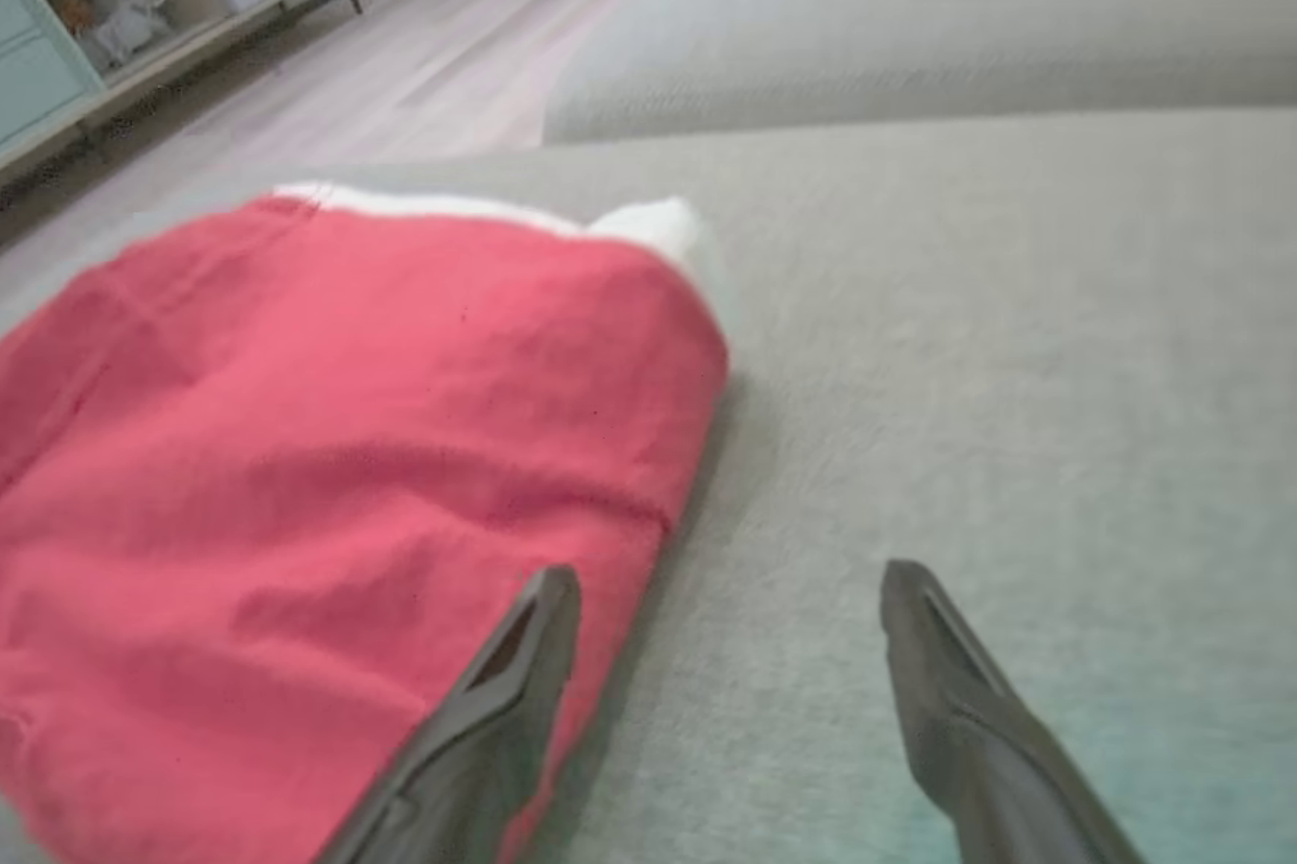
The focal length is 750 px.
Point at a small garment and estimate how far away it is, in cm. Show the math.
Location: (348, 409)
Edge pixels: (15, 808), (665, 253)
Size in the image = sqrt((665 - 15)**2 + (808 - 253)**2) = 855 px
Real size ~ 15.5 cm
Distance from the camera = focal length * real size / size in the image = 750 * 15.5 / 855 = 13.6 cm
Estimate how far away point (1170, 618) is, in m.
0.136
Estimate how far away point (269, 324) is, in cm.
16.9
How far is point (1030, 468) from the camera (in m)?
0.163
